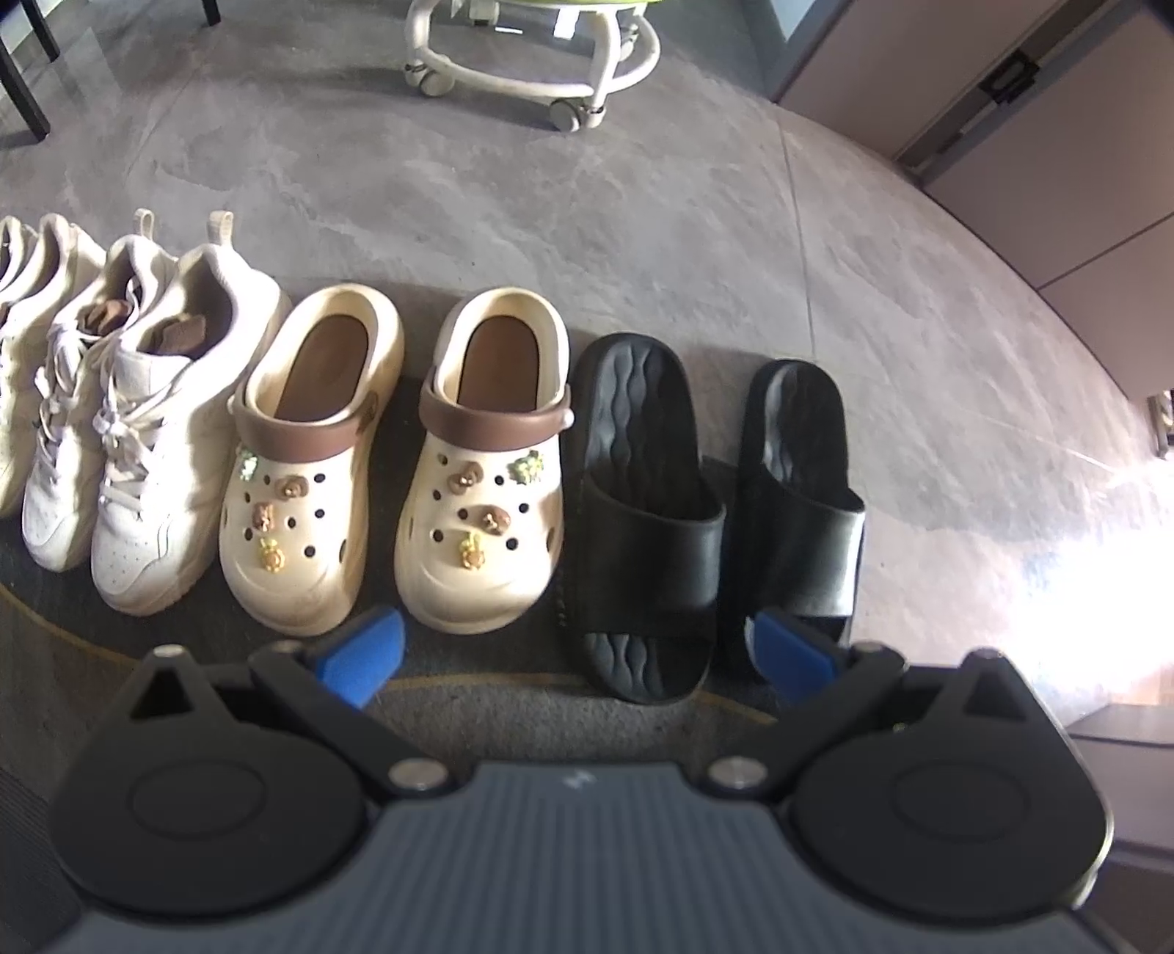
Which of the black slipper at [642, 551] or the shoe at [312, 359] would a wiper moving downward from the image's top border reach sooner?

the shoe

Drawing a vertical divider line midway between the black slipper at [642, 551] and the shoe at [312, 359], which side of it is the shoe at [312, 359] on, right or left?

left

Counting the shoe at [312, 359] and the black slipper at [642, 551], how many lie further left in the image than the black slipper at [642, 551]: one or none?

one

